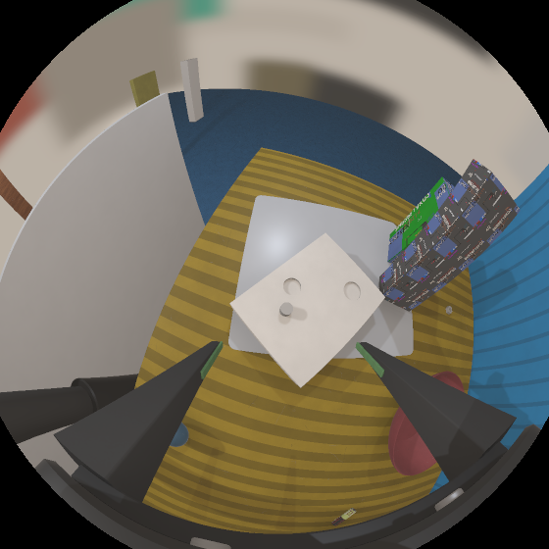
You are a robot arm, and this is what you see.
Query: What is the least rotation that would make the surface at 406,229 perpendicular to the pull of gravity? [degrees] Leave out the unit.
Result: 90
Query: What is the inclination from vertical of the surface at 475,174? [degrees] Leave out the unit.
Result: 0
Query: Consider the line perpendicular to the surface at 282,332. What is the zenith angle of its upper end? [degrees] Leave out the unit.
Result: 0
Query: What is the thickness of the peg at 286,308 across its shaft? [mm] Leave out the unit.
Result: 15
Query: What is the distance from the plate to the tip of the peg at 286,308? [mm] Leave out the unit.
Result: 12
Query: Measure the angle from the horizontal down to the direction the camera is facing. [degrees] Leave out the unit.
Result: 67
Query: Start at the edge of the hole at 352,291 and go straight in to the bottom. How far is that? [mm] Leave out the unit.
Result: 3
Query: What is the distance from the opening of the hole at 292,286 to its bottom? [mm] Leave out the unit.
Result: 4
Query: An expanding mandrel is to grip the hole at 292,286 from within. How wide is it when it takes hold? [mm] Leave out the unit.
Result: 24
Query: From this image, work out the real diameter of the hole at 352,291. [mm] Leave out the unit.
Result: 28
